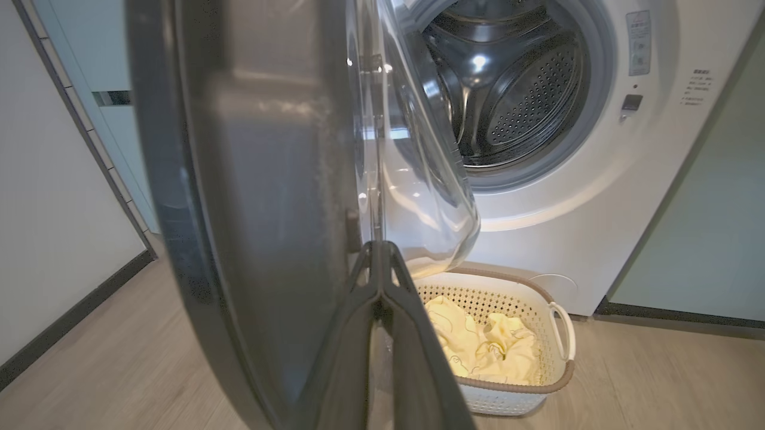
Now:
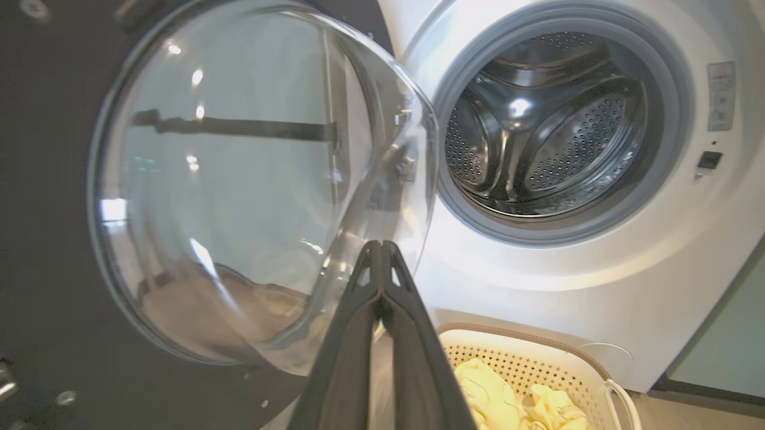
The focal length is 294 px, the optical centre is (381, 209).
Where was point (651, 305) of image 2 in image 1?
[589, 237]
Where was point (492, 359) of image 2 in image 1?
[456, 296]
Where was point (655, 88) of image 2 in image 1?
[582, 38]
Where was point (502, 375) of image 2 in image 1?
[465, 308]
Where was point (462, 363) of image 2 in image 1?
[429, 301]
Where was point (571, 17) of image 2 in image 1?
out of view
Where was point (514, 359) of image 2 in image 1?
[474, 293]
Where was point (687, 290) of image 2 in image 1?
[619, 221]
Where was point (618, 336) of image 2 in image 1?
[563, 267]
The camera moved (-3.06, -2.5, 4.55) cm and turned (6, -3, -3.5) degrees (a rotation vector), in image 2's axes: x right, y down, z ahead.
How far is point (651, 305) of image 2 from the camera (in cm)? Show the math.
Match in image 1: (589, 237)
Lens distortion: too large to triangulate
Depth: about 44.1 cm
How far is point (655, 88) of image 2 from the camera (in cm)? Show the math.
Match in image 1: (582, 38)
Lens distortion: too large to triangulate
Depth: about 33.4 cm
